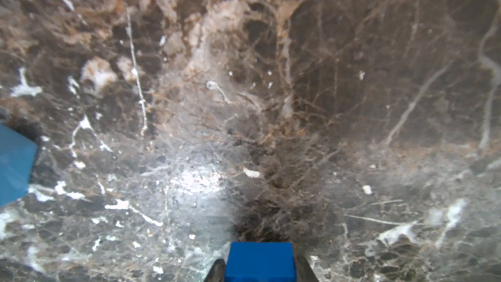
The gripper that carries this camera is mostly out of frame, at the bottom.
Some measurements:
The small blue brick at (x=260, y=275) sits 0.012 m from the gripper's fingertips.
